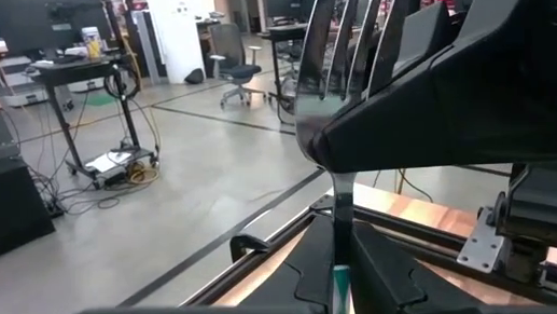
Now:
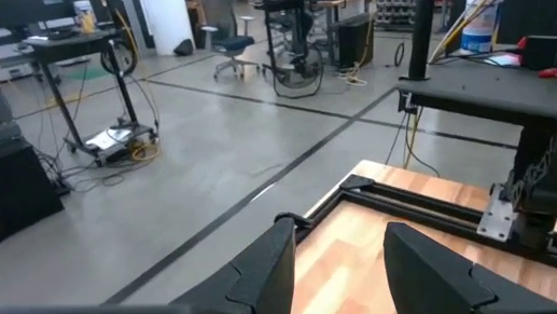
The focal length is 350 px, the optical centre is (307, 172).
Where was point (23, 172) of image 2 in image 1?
[15, 191]
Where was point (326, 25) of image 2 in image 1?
[334, 56]
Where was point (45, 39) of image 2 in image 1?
[51, 63]
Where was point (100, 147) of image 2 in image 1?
[99, 169]
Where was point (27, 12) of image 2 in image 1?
[35, 37]
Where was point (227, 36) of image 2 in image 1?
[236, 65]
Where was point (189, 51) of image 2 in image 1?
[199, 80]
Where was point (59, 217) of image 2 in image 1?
[49, 239]
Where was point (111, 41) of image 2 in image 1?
[115, 66]
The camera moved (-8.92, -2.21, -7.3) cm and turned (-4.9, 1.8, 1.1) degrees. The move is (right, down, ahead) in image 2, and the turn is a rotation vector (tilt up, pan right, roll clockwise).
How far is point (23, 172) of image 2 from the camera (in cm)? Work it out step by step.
Match in image 1: (15, 191)
Lens distortion: small
With the camera's turn undone = (15, 191) rotated by (4.9, -1.8, -1.1) degrees = (-3, 167)
Disparity in x = -3 - 23 = -26 px
Pixels from centre = -3 - 307 = -310 px
Depth = (focal length * move right - pixels from centre * move ahead) / disparity = (350 * (-8.92) - (-310) * (-7.3)) / (-26) = (-3122 - 2263) / (-26) = -5385 / (-26) = 207.1 cm
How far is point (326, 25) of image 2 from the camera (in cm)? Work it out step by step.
Match in image 1: (334, 56)
Lens distortion: small
With the camera's turn undone = (334, 56) rotated by (4.9, -1.8, -1.1) degrees = (321, 22)
Disparity in x = 321 - 326 = -5 px, too small to triangulate
Depth: about 441.3 cm
